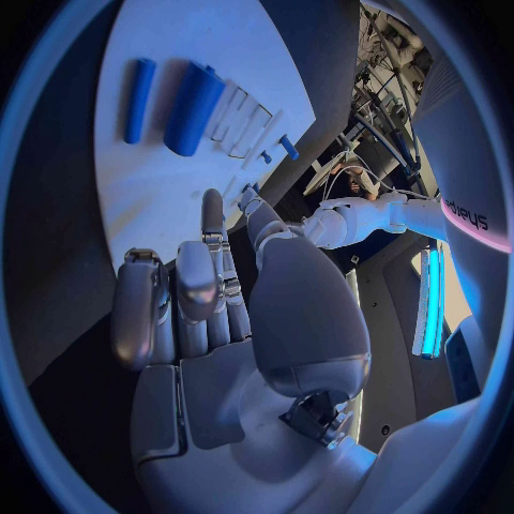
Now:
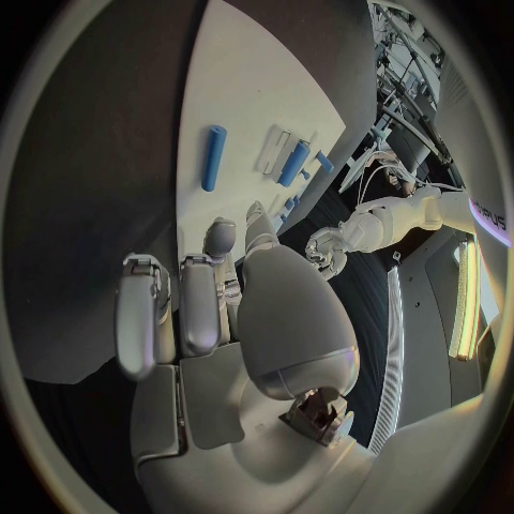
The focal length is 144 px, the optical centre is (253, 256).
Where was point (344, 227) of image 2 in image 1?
[306, 222]
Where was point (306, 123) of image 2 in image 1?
[271, 93]
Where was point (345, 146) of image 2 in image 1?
[312, 143]
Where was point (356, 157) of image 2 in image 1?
[322, 163]
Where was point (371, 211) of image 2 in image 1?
[335, 208]
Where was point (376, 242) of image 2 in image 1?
[338, 240]
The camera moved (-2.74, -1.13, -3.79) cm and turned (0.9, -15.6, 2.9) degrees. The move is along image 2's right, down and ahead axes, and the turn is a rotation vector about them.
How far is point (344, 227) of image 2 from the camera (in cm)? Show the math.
Match in image 1: (306, 222)
Lens distortion: too large to triangulate
Estimated depth ≈ 34.7 cm
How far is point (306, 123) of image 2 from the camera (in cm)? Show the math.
Match in image 1: (271, 93)
Lens distortion: too large to triangulate
Estimated depth ≈ 17.2 cm
